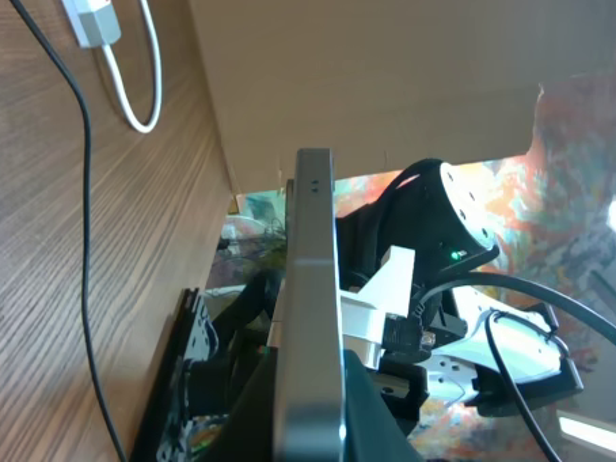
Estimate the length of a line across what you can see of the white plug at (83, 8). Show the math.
Physical span: about 4.1 cm
Edge pixels: (67, 12), (110, 2)
Apparent span = sqrt((110 - 67)^2 + (12 - 2)^2) = 44 px
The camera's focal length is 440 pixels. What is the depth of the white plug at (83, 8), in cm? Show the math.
Depth = focal length * physical span / apparent span = 440 * 4.1 / 44 = 41.0 cm
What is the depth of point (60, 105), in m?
0.367
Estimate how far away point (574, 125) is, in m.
2.527
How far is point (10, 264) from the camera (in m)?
0.292
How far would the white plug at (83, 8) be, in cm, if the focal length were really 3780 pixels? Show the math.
Depth = focal length * physical span / apparent span = 3780 * 4.1 / 44 = 352.2 cm
